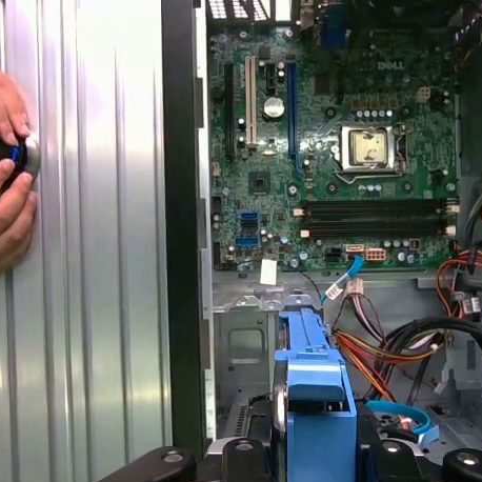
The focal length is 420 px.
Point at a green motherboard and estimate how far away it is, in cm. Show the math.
Pixel: (332, 137)
Endpoints: (332, 49), (334, 269)
Size in pixels = sqrt((334 - 332)**2 + (269 - 49)**2) = 220 px
Physical size ~ 22.0 cm
Distance from the camera = focal length * physical size / size in pixels = 420 * 22.0 / 220 = 42.0 cm
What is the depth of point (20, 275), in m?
0.428
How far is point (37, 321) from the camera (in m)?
0.429
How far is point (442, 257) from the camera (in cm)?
41.7
